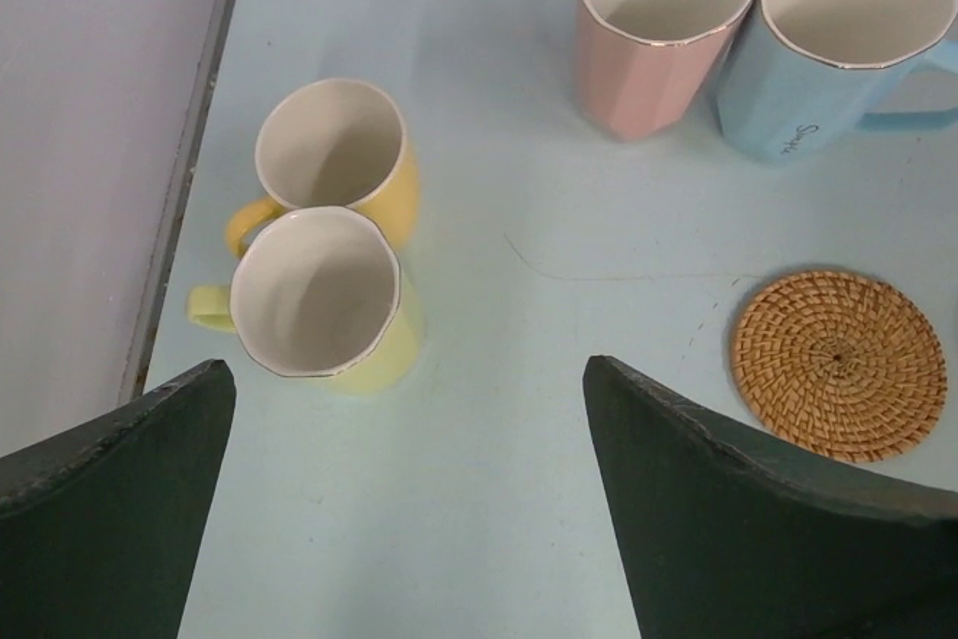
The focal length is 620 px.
**Which horizontal direction in the camera image points from the light blue cup near [851, 18] toward the yellow cup near [333, 146]: right or left?**
left

**If you stood in front of the camera facing into its lens, which hand would be on the side of the yellow cup near [333, 146]: left or right?**
right

**If the gripper ignored the item closer to the image's bottom edge, which of the yellow cup near [333, 146] or the light blue cup near [851, 18] would it pick?**
the light blue cup

**As the camera sees it, are both 'the gripper isn't left of the light blue cup near [851, 18]' and 'the light blue cup near [851, 18] isn't right of the gripper' true?**
no

